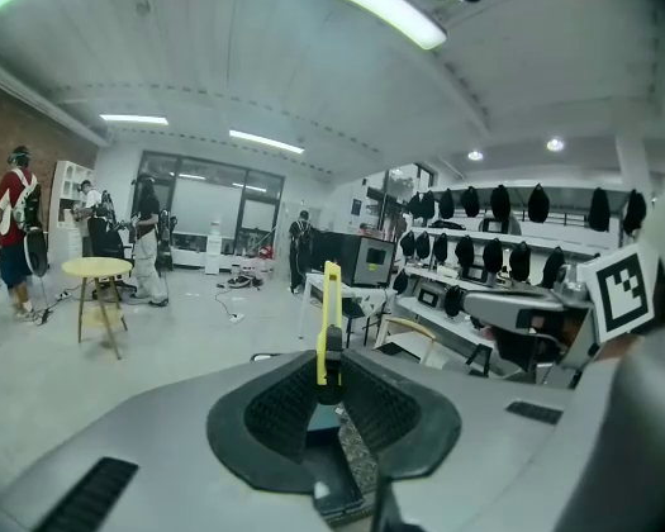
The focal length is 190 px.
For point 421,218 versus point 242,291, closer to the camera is point 421,218.
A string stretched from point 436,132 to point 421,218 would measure 1.35 m.
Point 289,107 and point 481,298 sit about 3.00 m from each other.
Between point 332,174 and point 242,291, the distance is 3.61 m.
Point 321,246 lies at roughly 2.17 m from the camera.
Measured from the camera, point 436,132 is 2.04 m away.
